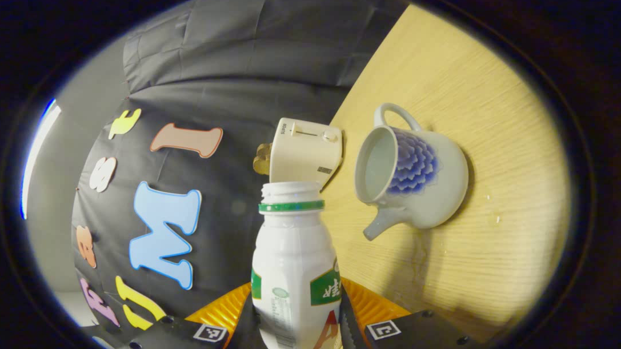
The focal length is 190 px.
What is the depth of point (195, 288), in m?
0.49
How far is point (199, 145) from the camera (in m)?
0.60
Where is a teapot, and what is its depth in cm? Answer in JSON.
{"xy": [413, 172], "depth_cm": 8.9}
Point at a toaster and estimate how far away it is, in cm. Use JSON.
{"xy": [304, 149], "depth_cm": 39.3}
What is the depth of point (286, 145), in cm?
38.6
